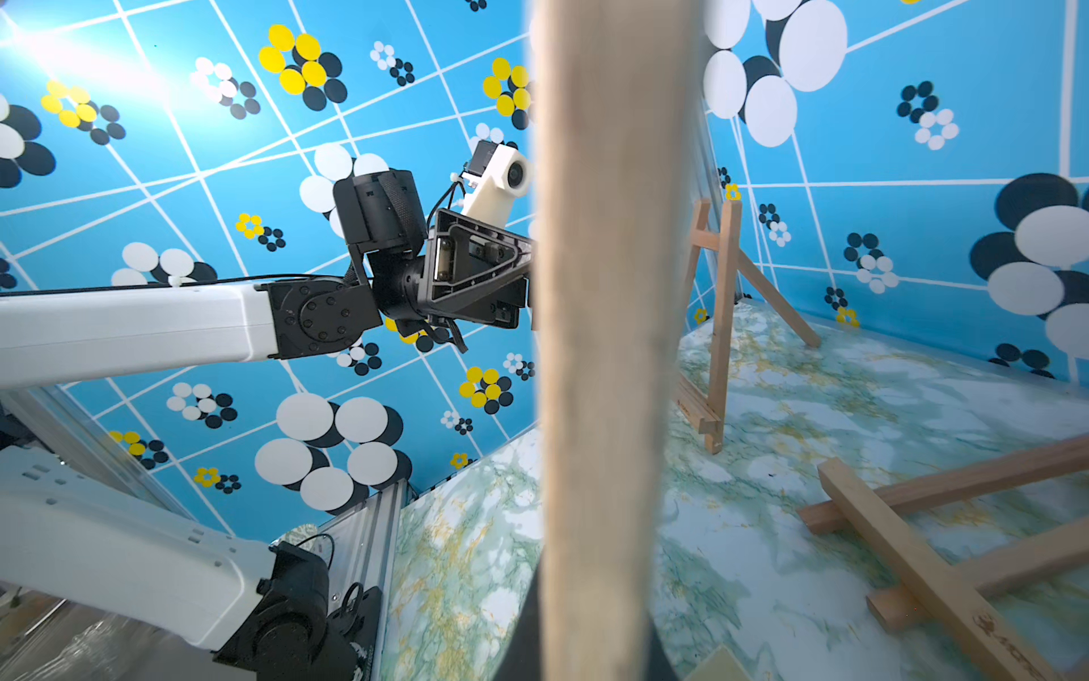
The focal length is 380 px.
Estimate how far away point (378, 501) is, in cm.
66.1
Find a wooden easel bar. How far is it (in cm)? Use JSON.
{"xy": [984, 627], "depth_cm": 21.7}
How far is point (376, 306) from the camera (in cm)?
33.9
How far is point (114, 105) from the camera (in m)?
0.48
